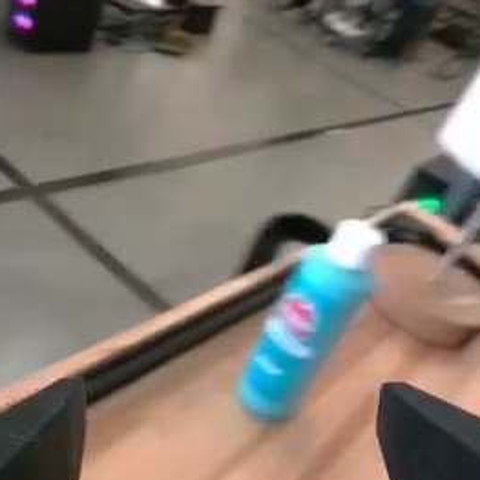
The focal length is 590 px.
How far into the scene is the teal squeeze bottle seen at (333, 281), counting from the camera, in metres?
Approximately 0.379m
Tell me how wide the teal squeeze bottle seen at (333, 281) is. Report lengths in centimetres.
Approximately 4.7cm
